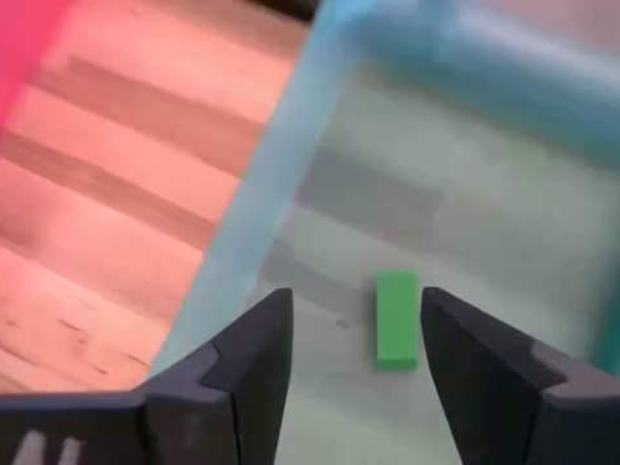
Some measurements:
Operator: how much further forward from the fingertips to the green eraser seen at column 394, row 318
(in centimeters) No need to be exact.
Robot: 9 centimeters.
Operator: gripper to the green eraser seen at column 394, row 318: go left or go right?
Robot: That's right.
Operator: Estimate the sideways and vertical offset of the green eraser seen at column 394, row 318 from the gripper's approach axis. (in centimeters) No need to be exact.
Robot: Move 2 centimeters right and 6 centimeters down.
